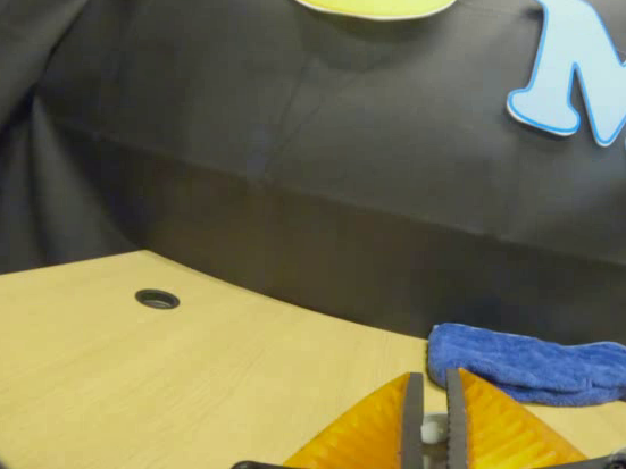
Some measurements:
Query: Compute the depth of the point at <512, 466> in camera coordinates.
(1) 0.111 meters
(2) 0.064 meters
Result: 2
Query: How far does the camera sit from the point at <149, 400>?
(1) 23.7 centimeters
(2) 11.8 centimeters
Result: 1
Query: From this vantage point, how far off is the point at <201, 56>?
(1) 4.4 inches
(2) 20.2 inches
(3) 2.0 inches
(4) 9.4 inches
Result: 2
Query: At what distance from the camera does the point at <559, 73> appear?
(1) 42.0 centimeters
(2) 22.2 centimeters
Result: 1
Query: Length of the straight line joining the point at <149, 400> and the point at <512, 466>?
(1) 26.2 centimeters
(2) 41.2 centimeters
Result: 1
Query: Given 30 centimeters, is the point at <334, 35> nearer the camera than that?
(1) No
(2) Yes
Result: 1
